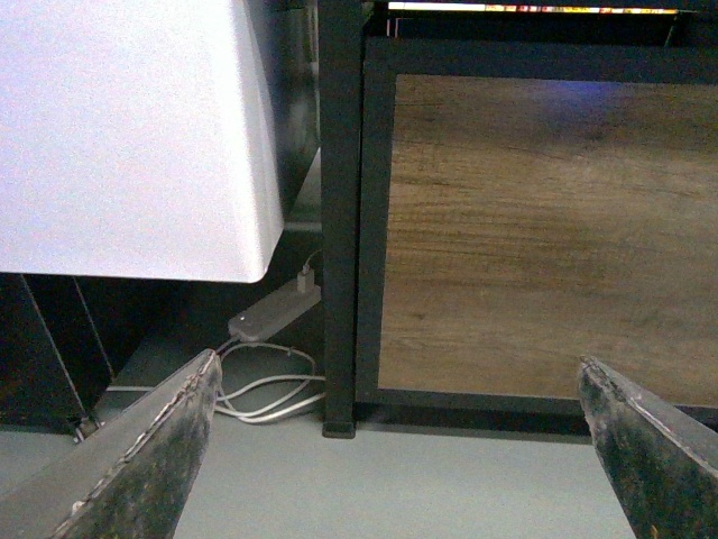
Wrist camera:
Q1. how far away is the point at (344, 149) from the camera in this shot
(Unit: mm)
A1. 443 mm

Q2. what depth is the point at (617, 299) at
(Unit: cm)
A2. 51.9 cm

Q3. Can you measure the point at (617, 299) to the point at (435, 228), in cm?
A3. 23.5 cm

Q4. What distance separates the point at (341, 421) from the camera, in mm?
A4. 698 mm

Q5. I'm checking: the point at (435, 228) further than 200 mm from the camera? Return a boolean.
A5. True

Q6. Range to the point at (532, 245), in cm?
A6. 48.9 cm

